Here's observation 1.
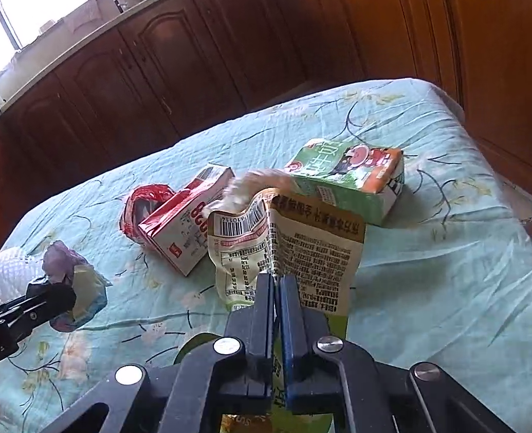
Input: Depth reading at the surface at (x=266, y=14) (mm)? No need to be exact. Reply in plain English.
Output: It's 1216mm away.
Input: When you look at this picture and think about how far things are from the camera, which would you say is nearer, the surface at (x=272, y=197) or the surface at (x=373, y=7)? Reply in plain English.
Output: The surface at (x=272, y=197).
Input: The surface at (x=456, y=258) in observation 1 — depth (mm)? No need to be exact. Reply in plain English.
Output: Maybe 154mm.
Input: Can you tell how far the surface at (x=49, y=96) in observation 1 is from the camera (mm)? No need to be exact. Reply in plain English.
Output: Somewhere near 1089mm.
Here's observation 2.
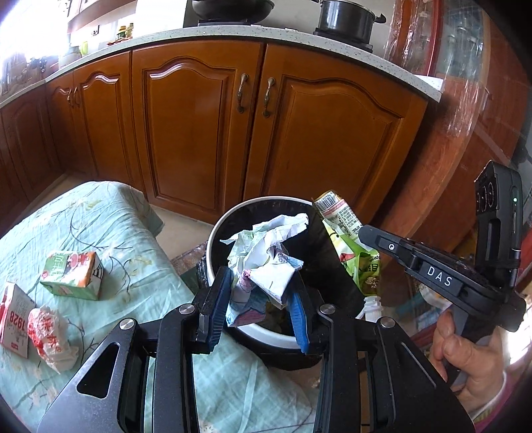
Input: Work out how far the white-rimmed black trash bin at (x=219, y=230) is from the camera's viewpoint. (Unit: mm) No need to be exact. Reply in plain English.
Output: It's 226mm away.
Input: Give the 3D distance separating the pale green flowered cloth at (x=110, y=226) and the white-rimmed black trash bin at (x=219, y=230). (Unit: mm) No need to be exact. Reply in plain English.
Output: Looks like 155mm.
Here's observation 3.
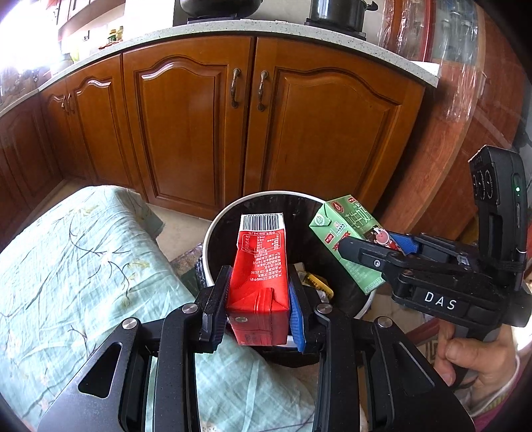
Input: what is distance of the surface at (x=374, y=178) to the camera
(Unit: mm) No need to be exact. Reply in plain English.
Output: 512mm or so.
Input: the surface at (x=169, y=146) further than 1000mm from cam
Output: No.
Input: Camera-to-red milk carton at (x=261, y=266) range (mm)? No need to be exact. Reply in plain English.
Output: Somewhere near 110mm.
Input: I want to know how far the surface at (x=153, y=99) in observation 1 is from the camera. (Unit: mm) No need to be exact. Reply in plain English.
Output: I'd estimate 1284mm.
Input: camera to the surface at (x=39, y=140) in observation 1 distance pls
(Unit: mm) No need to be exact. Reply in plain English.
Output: I'd say 1167mm.
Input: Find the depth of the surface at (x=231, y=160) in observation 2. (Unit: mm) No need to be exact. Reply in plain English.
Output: Depth: 595mm.
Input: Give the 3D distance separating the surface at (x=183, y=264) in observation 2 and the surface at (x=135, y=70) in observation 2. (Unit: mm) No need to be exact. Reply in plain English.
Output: approx 625mm
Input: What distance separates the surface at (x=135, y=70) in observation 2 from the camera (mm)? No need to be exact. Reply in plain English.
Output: The surface at (x=135, y=70) in observation 2 sits about 443mm away.
